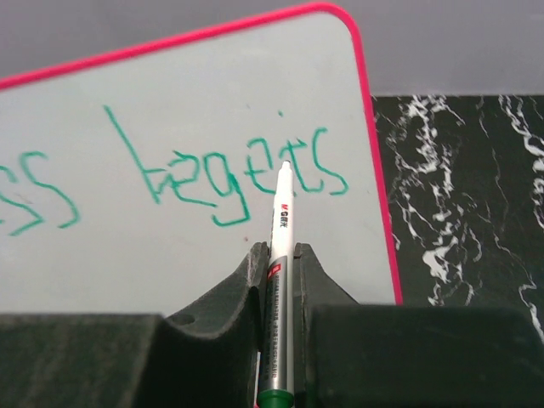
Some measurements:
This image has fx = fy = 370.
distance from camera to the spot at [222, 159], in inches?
9.7in
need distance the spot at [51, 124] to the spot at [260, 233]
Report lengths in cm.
14.8cm
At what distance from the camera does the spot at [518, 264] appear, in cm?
36.8cm
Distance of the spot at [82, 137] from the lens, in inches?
9.4in
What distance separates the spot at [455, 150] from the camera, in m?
0.474m
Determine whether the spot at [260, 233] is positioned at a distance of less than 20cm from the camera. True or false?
false
